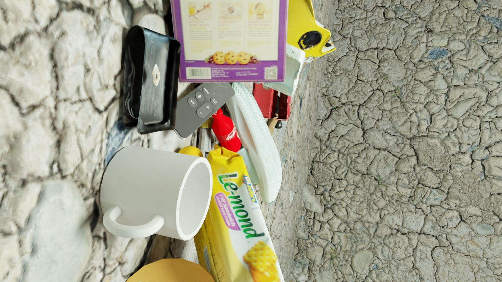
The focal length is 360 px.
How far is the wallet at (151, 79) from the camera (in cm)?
41.7
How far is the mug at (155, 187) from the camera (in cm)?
39.1
